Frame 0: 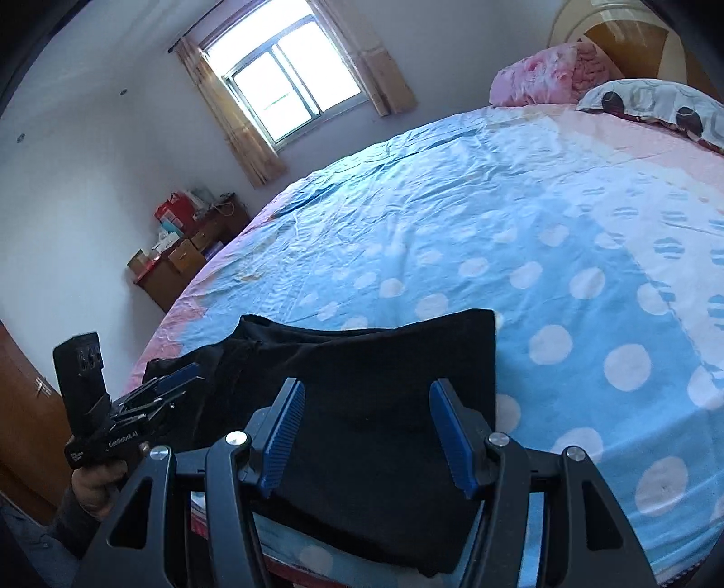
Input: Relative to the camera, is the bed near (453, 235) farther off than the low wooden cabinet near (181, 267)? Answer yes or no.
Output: no
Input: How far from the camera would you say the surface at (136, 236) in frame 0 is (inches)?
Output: 69.6in
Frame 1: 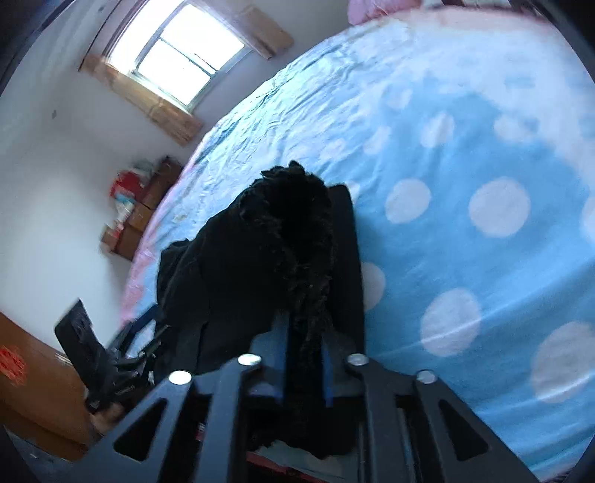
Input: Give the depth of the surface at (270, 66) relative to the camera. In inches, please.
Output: 61.9in
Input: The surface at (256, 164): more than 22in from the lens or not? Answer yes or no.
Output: no
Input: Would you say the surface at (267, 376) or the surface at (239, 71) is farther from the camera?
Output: the surface at (239, 71)
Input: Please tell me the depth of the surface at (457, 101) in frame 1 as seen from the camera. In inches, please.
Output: 3.9in
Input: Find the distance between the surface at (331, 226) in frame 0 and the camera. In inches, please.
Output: 21.1in
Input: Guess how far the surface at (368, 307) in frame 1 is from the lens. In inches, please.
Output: 4.3in
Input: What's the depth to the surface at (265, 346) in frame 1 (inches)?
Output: 3.4in
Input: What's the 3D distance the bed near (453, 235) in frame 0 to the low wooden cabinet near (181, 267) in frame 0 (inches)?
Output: 80.4in
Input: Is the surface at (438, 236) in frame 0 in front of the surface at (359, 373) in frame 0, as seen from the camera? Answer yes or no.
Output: no
